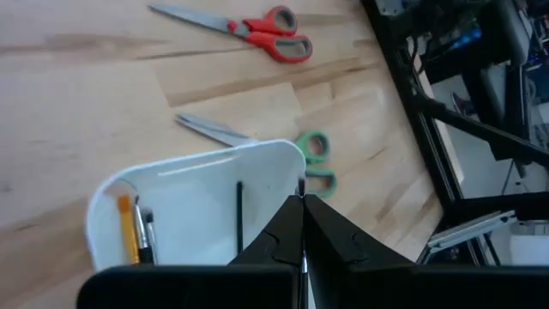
How far is the point at (x=331, y=73) from where the picture was taken in centimeters? 39.9
The point at (x=106, y=157) is how far from the camera in centimeters? 19.2
Which one's further back, the point at (x=380, y=99) or the point at (x=85, y=128)? point at (x=380, y=99)
What depth would a depth sensor at the camera report for the point at (x=90, y=61) in centimeters? 19.9
Measure how far the point at (x=331, y=73) and the point at (x=90, y=61) are from each other. I need it in centimeters. 29.7
